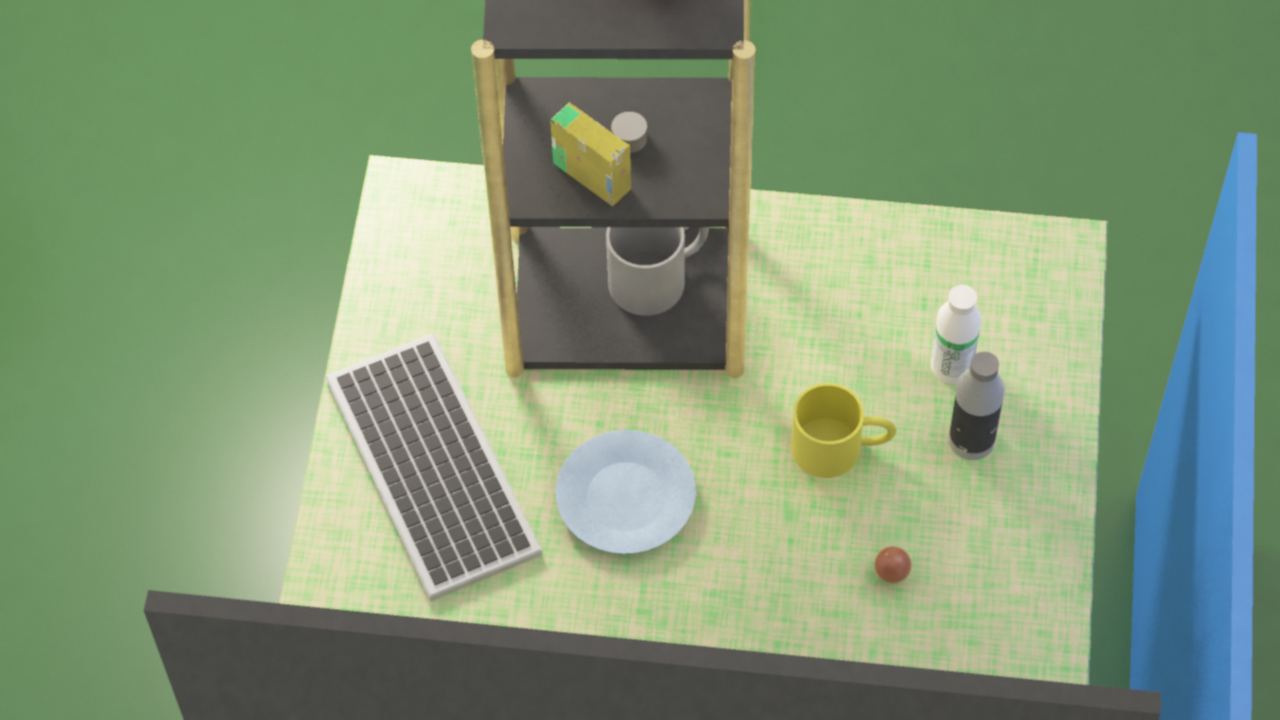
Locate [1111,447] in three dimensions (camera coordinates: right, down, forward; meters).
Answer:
(0.636, 0.118, 3.885)

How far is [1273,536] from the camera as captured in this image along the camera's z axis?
12.509ft

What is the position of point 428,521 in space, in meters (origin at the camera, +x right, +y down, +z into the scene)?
(-0.227, 0.173, 3.085)

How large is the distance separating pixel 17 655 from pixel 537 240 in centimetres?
99.1

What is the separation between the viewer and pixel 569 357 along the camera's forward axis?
10.464 feet

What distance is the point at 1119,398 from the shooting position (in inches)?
154.51

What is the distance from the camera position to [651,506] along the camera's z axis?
10.187ft

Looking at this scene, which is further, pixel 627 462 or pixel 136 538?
pixel 136 538

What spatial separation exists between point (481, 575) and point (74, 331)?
1.163m

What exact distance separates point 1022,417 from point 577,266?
0.527 metres

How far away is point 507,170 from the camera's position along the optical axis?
2.973 metres

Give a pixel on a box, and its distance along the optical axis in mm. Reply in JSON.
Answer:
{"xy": [591, 154], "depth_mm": 2899}

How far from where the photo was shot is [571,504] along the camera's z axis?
309.8cm

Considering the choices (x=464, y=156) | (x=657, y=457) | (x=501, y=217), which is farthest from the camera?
(x=464, y=156)

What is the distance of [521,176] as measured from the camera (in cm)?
296.9

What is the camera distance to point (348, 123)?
4.180 metres

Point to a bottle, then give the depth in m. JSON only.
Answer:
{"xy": [956, 335], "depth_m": 3.098}

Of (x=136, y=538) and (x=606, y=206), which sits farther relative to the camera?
(x=136, y=538)

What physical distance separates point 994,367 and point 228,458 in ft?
4.238
